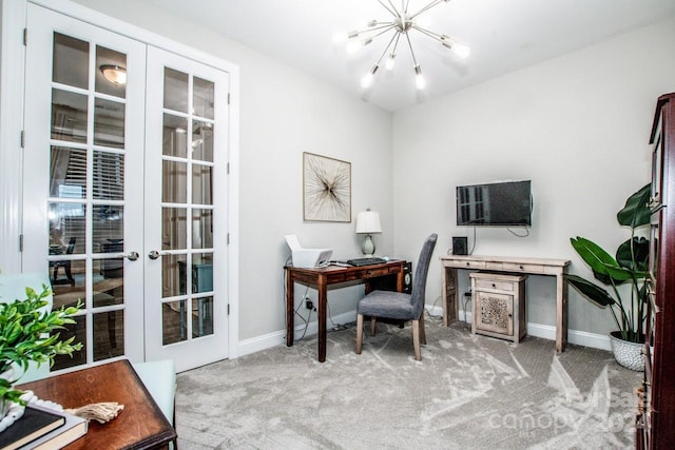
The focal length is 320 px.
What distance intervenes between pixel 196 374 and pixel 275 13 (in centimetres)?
276

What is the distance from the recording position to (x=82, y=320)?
2018 mm

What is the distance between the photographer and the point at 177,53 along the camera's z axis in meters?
2.41

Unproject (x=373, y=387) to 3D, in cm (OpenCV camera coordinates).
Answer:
(25, 110, 216)

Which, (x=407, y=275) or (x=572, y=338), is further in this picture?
(x=407, y=275)

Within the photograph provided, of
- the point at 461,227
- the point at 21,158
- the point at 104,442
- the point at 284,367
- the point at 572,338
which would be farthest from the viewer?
the point at 461,227

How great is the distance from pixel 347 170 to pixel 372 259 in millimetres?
1118

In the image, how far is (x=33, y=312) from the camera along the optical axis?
0.72m

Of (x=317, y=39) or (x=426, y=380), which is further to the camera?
(x=317, y=39)

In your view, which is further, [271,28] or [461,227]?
[461,227]

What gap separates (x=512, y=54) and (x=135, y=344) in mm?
3929

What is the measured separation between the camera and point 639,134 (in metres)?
2.63

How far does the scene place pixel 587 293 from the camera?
2621mm

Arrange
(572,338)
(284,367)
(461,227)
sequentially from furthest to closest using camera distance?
(461,227) → (572,338) → (284,367)

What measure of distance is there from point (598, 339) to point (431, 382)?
1.73 m

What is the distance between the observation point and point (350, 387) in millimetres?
2168

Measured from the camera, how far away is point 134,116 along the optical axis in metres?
2.21

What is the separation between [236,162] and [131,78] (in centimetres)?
90

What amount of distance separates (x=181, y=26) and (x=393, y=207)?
3.02m

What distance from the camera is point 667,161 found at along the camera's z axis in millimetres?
1030

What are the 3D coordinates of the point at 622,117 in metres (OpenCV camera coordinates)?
(2.42, -0.91, 2.71)

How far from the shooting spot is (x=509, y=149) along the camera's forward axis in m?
3.36

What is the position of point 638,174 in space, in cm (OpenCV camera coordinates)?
(248, -42, 263)
